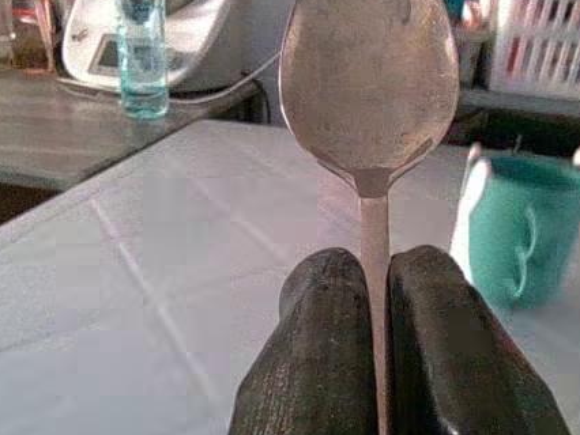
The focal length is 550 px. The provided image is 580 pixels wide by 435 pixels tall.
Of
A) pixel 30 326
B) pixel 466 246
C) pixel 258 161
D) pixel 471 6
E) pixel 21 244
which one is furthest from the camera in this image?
pixel 471 6

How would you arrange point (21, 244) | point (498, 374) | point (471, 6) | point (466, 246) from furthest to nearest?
1. point (471, 6)
2. point (21, 244)
3. point (466, 246)
4. point (498, 374)

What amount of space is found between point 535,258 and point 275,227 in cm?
21.7

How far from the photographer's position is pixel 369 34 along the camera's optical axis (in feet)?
0.41

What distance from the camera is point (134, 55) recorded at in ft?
2.58

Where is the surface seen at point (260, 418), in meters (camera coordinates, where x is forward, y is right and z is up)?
(0.060, -0.003, -0.022)

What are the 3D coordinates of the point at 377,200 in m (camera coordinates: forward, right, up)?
(0.120, 0.019, 0.004)

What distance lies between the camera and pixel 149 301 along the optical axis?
0.35 metres

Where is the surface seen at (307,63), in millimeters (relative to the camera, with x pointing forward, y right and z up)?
(126, 4, 35)

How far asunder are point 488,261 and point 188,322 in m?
0.19

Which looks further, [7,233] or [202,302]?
[7,233]

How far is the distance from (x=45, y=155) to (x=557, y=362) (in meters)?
0.56

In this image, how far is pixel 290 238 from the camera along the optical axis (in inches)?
17.97

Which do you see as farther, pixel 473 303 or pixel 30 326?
pixel 30 326

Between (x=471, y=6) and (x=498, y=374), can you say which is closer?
(x=498, y=374)

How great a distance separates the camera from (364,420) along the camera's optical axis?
59 mm

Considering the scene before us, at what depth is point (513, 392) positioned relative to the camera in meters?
0.06

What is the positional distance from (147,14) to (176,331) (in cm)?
57.9

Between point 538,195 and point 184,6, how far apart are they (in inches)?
31.70

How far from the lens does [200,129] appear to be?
789 mm

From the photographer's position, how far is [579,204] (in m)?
0.32

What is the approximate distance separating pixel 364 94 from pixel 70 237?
1.186ft

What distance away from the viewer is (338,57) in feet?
0.41
